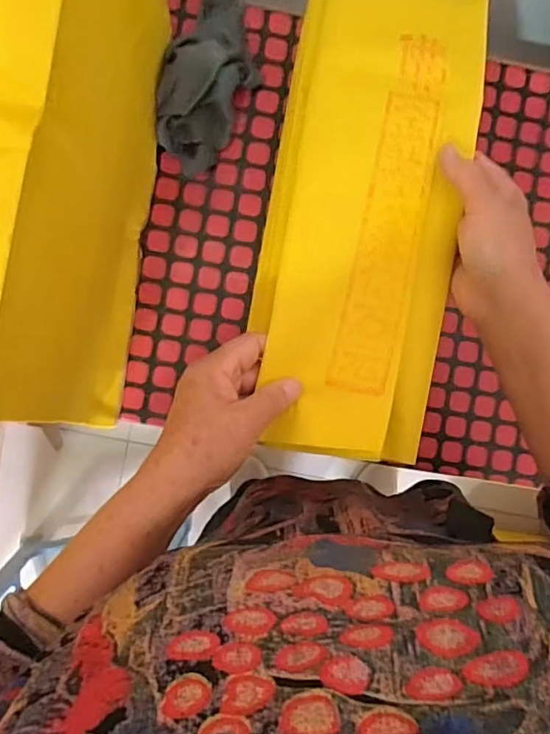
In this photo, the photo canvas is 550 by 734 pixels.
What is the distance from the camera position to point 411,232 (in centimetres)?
39.6

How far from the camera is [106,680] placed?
210mm

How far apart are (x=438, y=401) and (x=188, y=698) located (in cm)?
39.9

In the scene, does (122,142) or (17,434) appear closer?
(122,142)

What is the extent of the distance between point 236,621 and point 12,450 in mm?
1213

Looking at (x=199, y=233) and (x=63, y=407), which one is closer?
(x=63, y=407)

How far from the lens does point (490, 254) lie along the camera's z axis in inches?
14.04

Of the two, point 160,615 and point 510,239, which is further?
point 510,239

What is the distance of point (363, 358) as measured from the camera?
386mm

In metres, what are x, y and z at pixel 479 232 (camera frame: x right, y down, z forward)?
(0.133, -0.087, 0.362)

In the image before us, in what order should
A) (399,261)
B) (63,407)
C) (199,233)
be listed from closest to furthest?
1. (399,261)
2. (63,407)
3. (199,233)

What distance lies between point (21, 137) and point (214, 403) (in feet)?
0.593

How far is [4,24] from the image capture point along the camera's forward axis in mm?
320

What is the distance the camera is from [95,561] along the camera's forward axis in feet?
1.026

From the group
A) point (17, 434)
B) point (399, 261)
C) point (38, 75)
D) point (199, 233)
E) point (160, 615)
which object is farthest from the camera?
point (17, 434)

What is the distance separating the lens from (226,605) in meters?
0.230

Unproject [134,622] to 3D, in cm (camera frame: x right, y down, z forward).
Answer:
(-6.1, 11.1, 23.4)

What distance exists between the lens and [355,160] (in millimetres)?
403

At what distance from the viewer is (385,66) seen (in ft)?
1.342

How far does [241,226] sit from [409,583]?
393 mm

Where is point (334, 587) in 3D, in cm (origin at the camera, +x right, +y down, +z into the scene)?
(2.6, 9.7, 23.6)

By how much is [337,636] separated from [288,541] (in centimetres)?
7.6

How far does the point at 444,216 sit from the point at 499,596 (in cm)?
26.9
